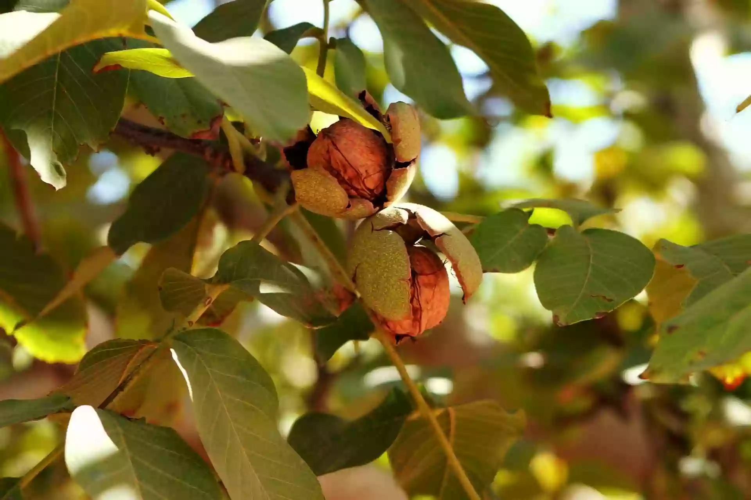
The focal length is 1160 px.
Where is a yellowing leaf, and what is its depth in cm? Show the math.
Position in the image: (143, 62)
Opposite edges: (100, 58), (192, 74)
Apparent size = √((192 - 100)² + (74 - 58)²) = 93 px
Real size ≈ 3.5 cm
Distance from the camera = focal length × real size / apparent size = 1160 × 3.5 / 93 = 43.7 cm
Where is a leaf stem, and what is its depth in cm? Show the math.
Position in the image: (324, 251)
Opposite edges: (294, 212), (354, 292)
Apparent size = √((354 - 294)² + (292 - 212)²) = 100 px
Real size ≈ 4.4 cm
Distance from the camera = focal length × real size / apparent size = 1160 × 4.4 / 100 = 51.0 cm
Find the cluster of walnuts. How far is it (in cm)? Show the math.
Position in the image: (387, 222)
Opposite edges: (335, 124), (439, 322)
Apparent size = √((439 - 335)² + (322 - 124)²) = 224 px
Real size ≈ 9.1 cm
Distance from the camera = focal length × real size / apparent size = 1160 × 9.1 / 224 = 47.1 cm
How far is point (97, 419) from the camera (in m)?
0.416
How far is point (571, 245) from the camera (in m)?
0.503
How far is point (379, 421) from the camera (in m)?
0.539
